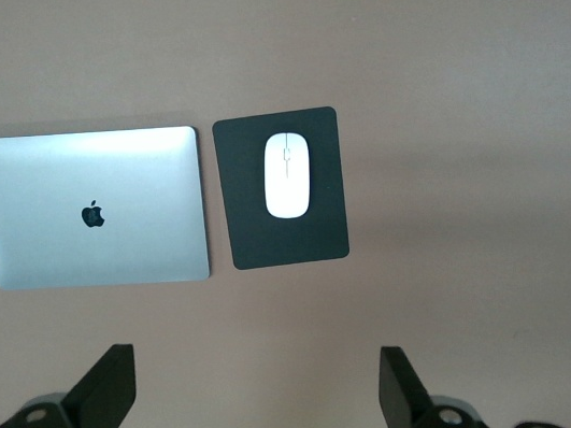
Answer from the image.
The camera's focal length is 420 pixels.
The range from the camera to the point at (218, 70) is 21.0 inches.
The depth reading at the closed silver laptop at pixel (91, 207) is 22.1 inches.
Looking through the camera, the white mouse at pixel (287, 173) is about 21.2 inches away.
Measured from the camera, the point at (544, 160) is 22.2 inches away.
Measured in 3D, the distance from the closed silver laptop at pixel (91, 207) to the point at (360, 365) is 17.7 inches.
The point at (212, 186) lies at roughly 22.2 inches from the camera.
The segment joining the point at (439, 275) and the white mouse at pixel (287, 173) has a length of 10.5 inches.
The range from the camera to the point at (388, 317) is 24.0 inches.
